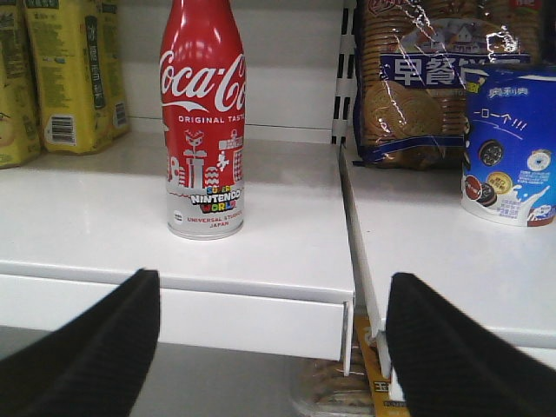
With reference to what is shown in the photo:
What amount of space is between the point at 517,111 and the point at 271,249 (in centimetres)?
18.4

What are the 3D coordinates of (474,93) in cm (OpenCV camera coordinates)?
(14.0, -7.2, 30.6)

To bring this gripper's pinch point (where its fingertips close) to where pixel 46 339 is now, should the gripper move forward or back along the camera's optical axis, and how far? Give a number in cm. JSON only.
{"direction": "back", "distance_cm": 4.1}

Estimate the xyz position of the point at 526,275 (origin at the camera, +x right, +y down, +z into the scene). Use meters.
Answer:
(0.144, 0.047, 0.249)

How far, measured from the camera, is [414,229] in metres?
0.304

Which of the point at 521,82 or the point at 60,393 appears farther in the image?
the point at 521,82

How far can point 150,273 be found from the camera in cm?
11.2

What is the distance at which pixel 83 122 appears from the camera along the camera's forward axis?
441 millimetres

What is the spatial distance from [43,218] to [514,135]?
327mm

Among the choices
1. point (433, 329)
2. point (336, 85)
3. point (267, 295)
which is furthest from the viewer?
point (336, 85)

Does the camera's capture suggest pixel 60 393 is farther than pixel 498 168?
No

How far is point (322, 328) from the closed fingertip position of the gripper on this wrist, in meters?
0.112

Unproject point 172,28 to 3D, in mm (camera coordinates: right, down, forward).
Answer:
(-59, -94, 243)

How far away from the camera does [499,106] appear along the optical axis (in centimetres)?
29.0

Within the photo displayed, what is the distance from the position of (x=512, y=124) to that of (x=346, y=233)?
5.20 inches

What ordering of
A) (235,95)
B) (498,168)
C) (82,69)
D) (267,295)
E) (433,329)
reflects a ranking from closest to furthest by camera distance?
(433,329) → (267,295) → (235,95) → (498,168) → (82,69)

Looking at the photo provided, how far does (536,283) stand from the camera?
0.792ft

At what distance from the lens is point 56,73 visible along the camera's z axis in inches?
16.76

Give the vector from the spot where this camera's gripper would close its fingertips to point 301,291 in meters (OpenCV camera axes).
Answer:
(0.013, 0.022, 0.108)

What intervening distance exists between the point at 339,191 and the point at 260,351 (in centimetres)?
18.7

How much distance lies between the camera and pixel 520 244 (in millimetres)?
287

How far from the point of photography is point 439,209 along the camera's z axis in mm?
341

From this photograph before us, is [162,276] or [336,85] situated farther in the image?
[336,85]

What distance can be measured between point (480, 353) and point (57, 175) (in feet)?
1.279

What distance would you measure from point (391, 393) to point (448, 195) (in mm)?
219

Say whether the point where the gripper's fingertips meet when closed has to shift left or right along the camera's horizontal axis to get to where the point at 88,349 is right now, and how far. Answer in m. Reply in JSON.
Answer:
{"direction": "left", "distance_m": 0.033}

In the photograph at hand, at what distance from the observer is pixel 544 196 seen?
0.304 metres
